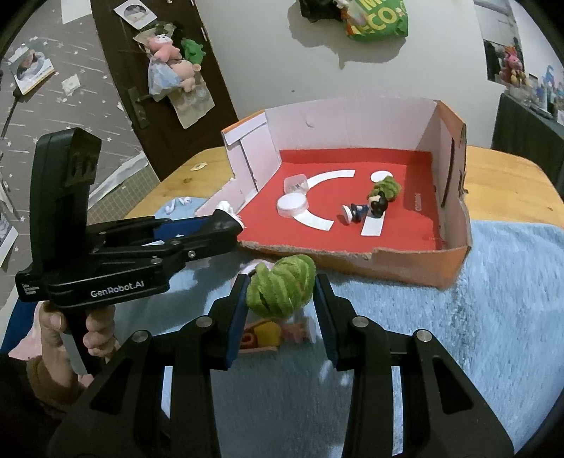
Please identify which of the spot at (269, 189) and the green yarn ball at (282, 285) is nearest the camera. Don't guess: give 'unknown' if it isn't shown.
=> the green yarn ball at (282, 285)
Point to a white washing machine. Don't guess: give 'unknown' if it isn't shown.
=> unknown
From the camera, how far is the spot at (176, 189)? Report lengths in mm. A rough figure will do.
=> 493 mm
How far away from the viewer does the box at (451, 260) sit? Report lengths in mm. A rough figure will do. Don't guess: give 'unknown' if it isn't shown.
=> 115 mm
